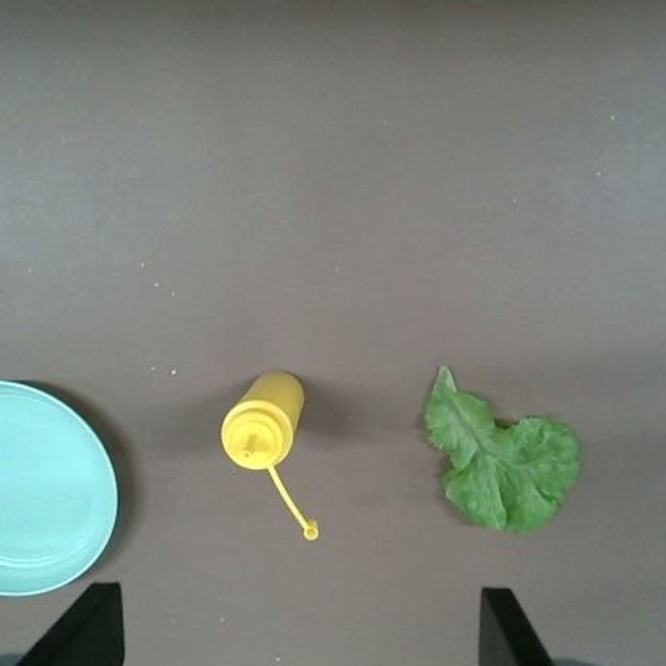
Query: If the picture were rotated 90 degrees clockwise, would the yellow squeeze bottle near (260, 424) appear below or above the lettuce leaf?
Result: above
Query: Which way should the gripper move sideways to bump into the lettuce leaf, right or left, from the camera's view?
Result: right
